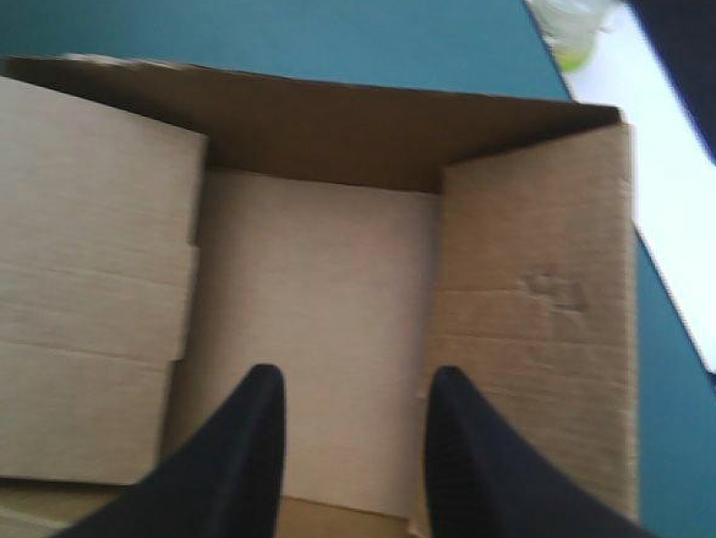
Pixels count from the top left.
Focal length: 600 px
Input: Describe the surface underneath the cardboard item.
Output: A plain teal-blue surface
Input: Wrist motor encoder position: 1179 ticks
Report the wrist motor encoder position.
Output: 1179 ticks
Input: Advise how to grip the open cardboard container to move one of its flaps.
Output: Pinch the flap lightly near its free edge and swing it slowly along its crease so the cardboard doesn't tear.
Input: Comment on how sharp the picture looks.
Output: Rather soft and slightly blurry
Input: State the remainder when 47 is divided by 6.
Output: The remainder is 5, because 6 times 7 is 42.
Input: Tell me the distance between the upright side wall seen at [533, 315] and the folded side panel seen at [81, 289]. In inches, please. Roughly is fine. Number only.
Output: 8
